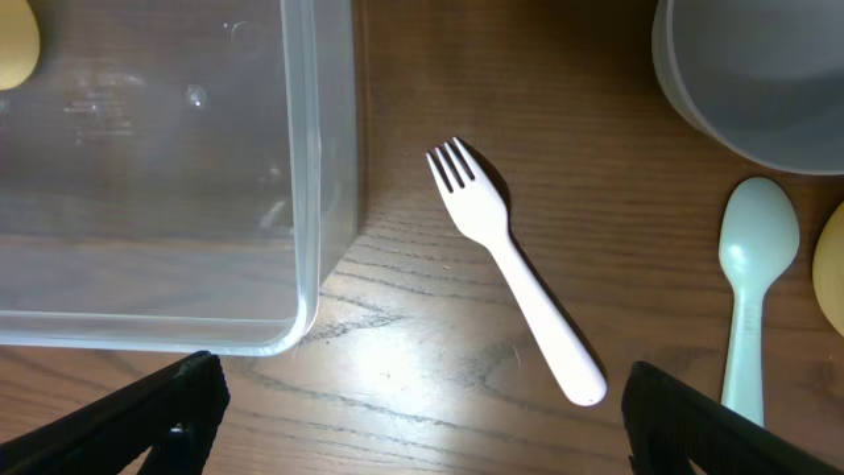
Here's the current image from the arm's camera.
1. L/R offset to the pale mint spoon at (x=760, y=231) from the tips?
Roughly 15.8 cm to the right for the pale mint spoon at (x=760, y=231).
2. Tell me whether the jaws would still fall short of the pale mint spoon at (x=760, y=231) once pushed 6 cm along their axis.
Yes.
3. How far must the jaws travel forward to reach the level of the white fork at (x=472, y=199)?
12.9 cm forward.
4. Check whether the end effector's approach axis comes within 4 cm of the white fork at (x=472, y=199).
Yes.
